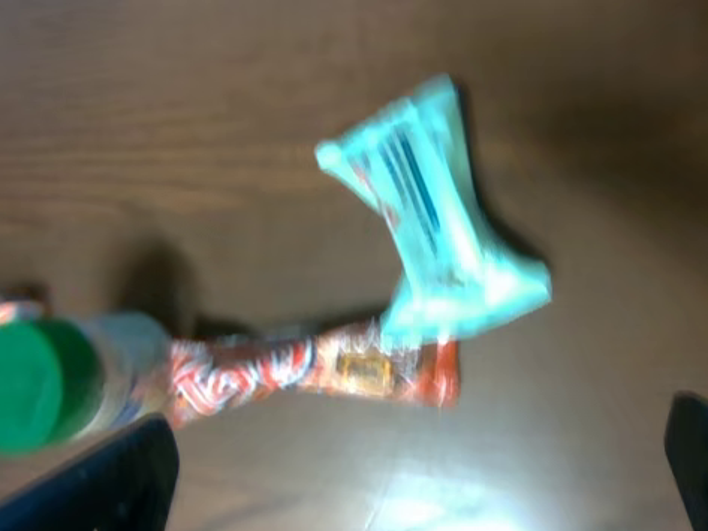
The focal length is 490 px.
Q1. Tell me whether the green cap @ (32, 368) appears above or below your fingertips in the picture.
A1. Above

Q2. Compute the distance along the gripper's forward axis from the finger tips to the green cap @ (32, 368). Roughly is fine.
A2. 12 cm

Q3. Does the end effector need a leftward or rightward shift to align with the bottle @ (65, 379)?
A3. Left

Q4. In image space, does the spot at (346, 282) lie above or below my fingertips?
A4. Above

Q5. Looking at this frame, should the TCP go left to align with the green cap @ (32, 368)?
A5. Yep

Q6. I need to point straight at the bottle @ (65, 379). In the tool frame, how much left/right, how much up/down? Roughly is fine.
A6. Left 17 cm / down 8 cm

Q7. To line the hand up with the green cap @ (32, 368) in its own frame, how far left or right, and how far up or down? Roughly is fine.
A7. Left 19 cm / down 7 cm

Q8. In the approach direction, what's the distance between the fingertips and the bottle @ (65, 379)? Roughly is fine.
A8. 12 cm

